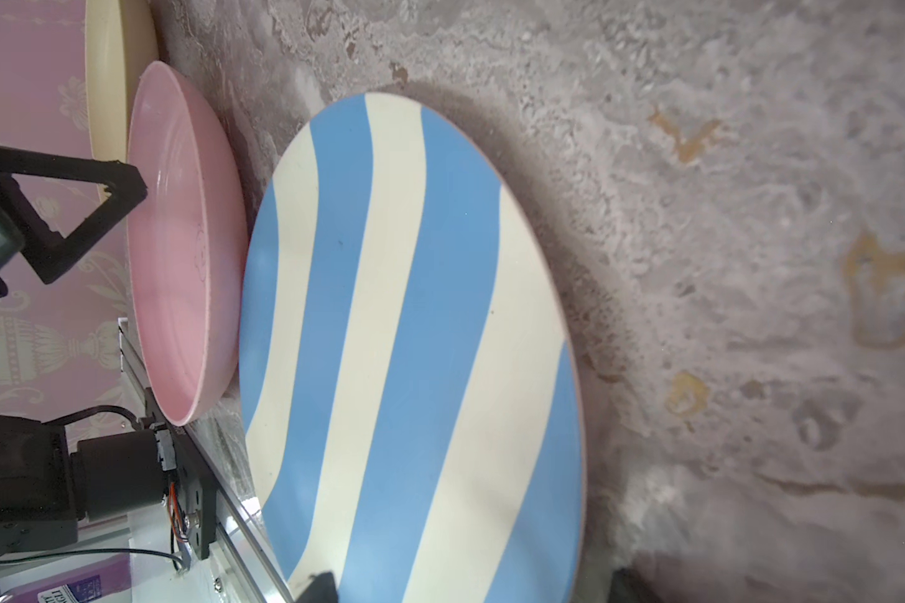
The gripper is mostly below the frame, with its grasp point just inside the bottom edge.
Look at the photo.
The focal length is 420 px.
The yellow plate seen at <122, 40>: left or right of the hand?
left
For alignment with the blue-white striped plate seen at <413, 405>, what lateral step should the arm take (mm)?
left: 19 millimeters
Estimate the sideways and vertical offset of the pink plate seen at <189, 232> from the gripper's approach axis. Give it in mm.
left: 199 millimeters / up: 31 millimeters
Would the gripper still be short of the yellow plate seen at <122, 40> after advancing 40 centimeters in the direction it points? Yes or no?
no
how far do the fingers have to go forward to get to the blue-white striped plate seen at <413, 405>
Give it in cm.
around 5.3 centimeters
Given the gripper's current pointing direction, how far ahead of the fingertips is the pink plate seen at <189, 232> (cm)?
around 23.4 centimeters
